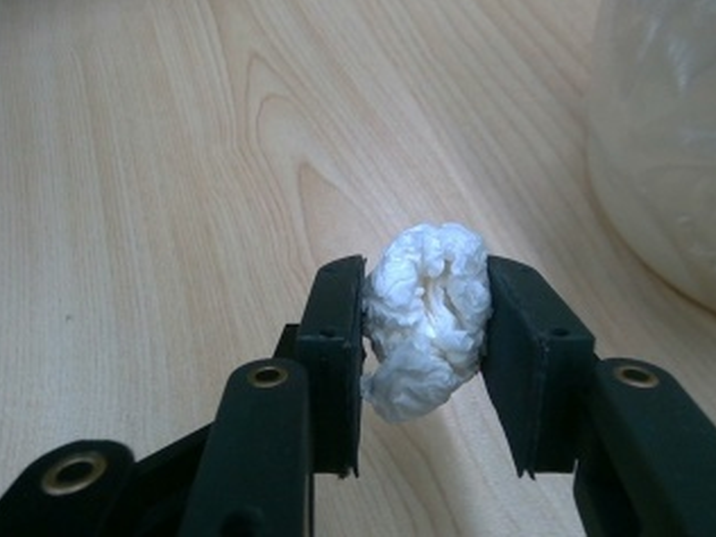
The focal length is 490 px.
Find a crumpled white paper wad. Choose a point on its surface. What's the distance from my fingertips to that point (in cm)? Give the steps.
Where the fingertips would meet: pixel (421, 293), depth: about 11.2 cm
Crumpled white paper wad: pixel (424, 318), depth: about 9.3 cm
Ahead = object depth - fingertip depth = 9.3 - 11.2 = -1.9 cm
Right of the fingertips: about -0.1 cm
Down from the fingertips: about 0.4 cm
Straight-line distance = sqrt(ahead^2 + right^2 + down^2) = sqrt((-1.9)^2 + (-0.1)^2 + 0.4^2) = 1.9 cm
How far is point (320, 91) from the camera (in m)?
0.214
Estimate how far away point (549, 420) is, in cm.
7.5
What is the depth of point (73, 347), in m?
0.159
